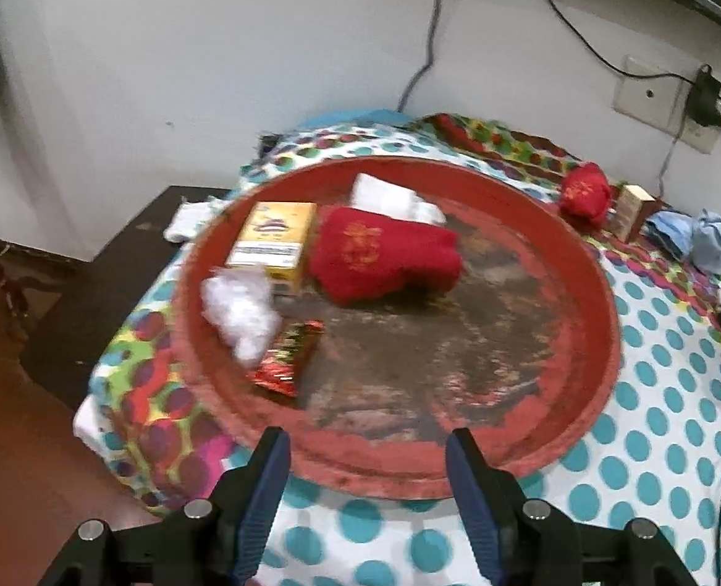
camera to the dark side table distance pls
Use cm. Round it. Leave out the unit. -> 53
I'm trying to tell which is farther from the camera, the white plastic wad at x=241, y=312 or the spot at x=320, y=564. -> white plastic wad at x=241, y=312
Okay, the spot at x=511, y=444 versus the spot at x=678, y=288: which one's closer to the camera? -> spot at x=511, y=444
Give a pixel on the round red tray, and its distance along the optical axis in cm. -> x=584, y=302, 27 centimetres
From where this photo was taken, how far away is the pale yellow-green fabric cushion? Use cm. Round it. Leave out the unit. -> pale yellow-green fabric cushion not visible
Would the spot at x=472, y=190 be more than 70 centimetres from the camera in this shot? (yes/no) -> no
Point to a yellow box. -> x=274, y=237
